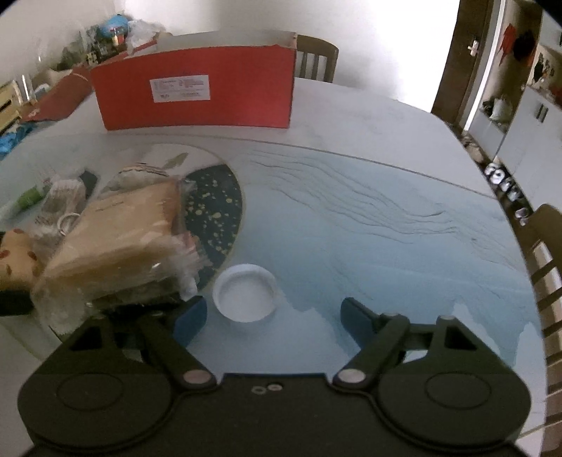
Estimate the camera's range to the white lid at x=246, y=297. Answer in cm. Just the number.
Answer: 16.7
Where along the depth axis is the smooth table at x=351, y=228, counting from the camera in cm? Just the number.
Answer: 20.9
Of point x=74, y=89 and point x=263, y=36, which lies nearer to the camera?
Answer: point x=263, y=36
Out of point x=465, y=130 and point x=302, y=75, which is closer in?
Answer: point x=302, y=75
